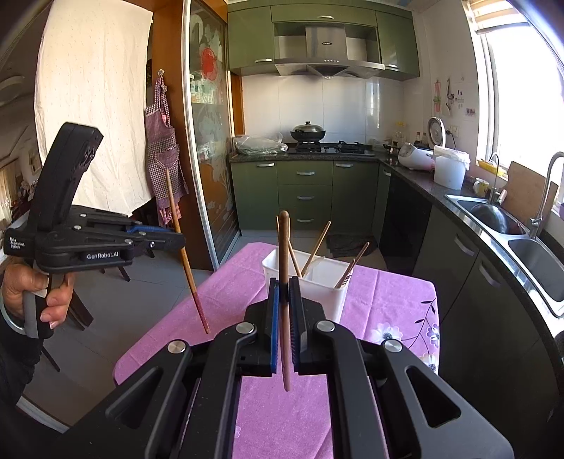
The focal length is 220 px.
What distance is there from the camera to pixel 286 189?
6.119 feet

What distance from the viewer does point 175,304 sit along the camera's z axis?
137.4 cm

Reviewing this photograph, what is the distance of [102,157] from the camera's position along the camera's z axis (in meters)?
0.763

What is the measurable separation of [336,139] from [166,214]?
1.768 metres

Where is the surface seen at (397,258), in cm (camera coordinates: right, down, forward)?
(80.5, 17.5, 132.7)

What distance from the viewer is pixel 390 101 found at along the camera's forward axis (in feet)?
5.863

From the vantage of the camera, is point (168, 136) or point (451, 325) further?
point (168, 136)

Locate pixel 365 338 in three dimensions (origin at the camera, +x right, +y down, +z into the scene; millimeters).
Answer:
(173, 212, 378)

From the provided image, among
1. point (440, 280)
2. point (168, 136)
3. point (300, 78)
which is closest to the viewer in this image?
point (440, 280)

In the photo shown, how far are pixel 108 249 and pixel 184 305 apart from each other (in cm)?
41.0

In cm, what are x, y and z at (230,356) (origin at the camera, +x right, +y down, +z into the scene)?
(-1.7, 4.2, 6.4)

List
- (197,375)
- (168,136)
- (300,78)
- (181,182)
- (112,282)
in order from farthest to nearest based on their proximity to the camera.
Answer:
(300,78), (112,282), (181,182), (168,136), (197,375)

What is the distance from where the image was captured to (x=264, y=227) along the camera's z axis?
2.102 m

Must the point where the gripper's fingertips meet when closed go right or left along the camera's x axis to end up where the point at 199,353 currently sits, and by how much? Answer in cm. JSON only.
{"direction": "left", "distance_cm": 3.2}

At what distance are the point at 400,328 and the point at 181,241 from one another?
444 millimetres

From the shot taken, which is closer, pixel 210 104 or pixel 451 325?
pixel 451 325

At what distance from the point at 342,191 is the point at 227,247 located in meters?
1.116

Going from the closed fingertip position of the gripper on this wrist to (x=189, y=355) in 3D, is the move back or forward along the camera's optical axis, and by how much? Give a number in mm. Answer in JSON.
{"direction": "back", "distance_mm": 65}

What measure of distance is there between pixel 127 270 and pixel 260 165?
63.79 inches

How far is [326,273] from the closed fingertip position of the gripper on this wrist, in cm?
24.7

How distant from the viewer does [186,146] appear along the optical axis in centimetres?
120.3

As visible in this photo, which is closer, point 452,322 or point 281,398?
point 281,398

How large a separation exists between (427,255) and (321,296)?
901 millimetres

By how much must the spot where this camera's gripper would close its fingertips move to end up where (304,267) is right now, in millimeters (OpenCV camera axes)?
(39, 21, 225)

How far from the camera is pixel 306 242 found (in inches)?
79.79

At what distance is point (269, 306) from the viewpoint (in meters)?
0.095

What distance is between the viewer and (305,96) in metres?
1.899
